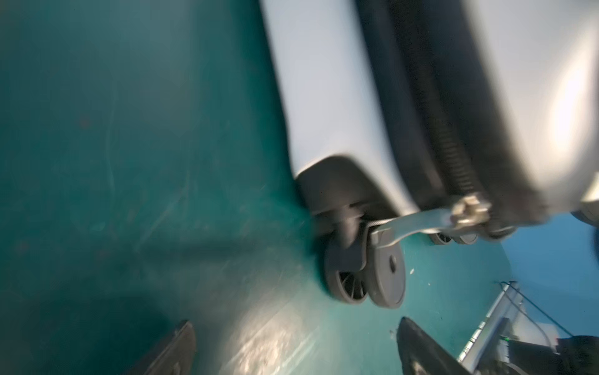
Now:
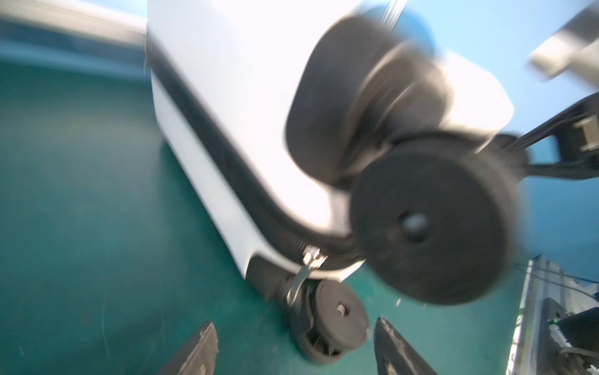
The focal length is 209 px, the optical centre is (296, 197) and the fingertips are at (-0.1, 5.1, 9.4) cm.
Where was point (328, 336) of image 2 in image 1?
[374, 286]
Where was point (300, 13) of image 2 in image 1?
out of view
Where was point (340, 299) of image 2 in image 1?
[391, 254]
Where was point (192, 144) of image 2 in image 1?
out of view
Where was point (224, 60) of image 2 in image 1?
out of view
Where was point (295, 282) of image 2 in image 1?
[387, 221]
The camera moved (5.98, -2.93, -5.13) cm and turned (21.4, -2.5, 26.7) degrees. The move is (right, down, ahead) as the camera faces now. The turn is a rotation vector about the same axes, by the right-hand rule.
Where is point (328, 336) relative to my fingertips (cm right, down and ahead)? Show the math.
Same point in image 1: (374, 286)
Lens distortion: small
With the camera's turn undone = (374, 286) rotated by (-21.4, 2.5, -26.7) degrees = (465, 336)
Shift in x = 465 − 328 = 137 px
Pixels from centre = 465 − 296 = 169 px
Depth = (focal length × move right − pixels from centre × move ahead) ÷ shift = (209 × 5.98 − 169 × (-5.13)) ÷ 137 = (1249.82 − (-866.97)) ÷ 137 = 2116.79 ÷ 137 = 15.5 cm
Right of the camera ≈ 2.4 cm
Down from the camera ≈ 9.5 cm
Offset = (right, down, depth) − fingertips = (2.4, 9.5, 15.5) − (-0.1, 5.1, 9.4) = (2.5, 4.4, 6.1) cm
Would closing now pinch that exact spot? no
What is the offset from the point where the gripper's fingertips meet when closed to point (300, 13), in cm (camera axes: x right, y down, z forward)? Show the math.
Same point in image 1: out of view, so can't triangulate
Estimated depth ≈ 9.1 cm
Right of the camera ≈ 0.2 cm
Down from the camera ≈ -7.5 cm
Offset = (right, down, depth) − fingertips = (0.2, -7.5, 9.1) − (-0.1, 5.1, 9.4) = (0.3, -12.6, -0.3) cm
Would closing now pinch that exact spot? no
